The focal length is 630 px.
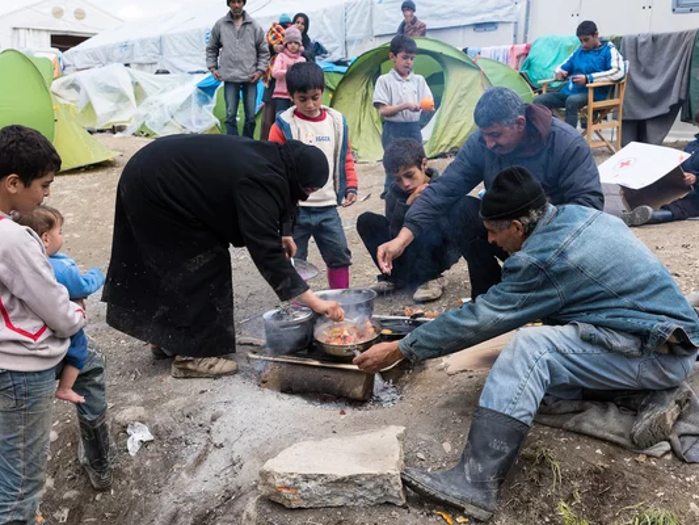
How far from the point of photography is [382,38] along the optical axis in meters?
13.7

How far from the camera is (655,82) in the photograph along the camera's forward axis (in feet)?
28.0

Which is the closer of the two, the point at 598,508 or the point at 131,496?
the point at 598,508

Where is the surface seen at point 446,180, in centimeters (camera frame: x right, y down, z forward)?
(64, -54, 416)

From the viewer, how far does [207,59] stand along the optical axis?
8.38 meters

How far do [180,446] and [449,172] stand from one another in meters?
2.38

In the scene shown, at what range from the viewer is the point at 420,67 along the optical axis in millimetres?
11046

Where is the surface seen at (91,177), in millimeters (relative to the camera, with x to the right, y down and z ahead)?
(-3768, -1234, 9098)

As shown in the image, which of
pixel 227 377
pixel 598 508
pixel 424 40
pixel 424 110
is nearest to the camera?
pixel 598 508

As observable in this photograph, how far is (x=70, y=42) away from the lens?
104 feet

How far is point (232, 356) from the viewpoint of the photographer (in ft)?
12.6

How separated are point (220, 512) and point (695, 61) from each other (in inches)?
331

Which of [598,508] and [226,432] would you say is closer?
[598,508]

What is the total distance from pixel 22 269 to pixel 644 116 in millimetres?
8621

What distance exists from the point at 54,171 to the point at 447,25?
11.5 m

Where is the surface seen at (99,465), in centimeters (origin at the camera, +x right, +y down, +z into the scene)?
(-115, 93, 288)

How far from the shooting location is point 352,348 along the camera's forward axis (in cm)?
325

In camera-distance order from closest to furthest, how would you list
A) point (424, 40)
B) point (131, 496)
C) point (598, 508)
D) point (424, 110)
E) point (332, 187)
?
point (598, 508) < point (131, 496) < point (332, 187) < point (424, 110) < point (424, 40)

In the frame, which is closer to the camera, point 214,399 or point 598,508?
point 598,508

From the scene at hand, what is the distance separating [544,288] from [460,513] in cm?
90

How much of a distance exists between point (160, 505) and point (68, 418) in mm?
840

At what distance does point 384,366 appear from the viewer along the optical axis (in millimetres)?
2770

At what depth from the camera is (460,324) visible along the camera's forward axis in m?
2.49
